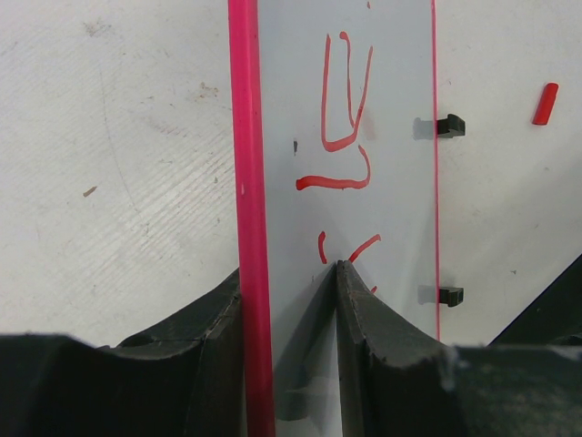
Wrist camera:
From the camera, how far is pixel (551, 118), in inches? Approx. 14.5 inches.
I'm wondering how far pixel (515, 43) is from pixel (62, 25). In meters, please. Approx. 0.395 meters.
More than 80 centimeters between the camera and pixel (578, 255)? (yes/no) No.
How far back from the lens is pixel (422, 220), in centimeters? Approx. 27.4 centimeters.
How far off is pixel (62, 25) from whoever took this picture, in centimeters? Approx. 31.7 centimeters.
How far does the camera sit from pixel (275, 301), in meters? Approx. 0.105 meters.
